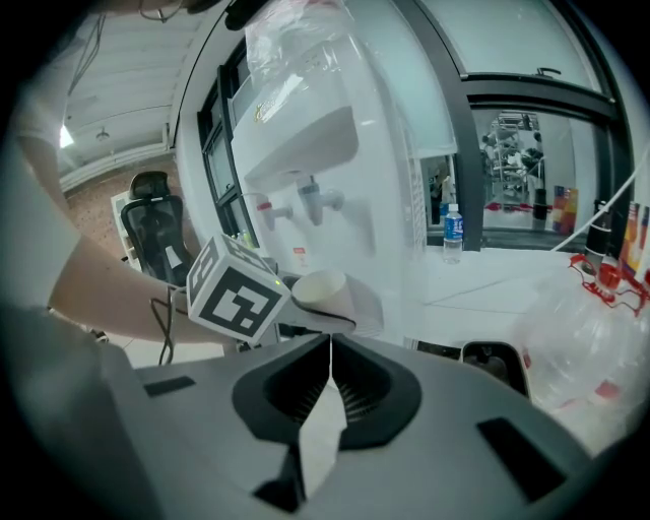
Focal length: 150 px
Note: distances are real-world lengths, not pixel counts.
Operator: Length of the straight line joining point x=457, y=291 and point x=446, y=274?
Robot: 8.8 cm.
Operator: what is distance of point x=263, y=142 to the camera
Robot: 18.0 cm.
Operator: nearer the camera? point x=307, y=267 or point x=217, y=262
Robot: Point x=217, y=262.
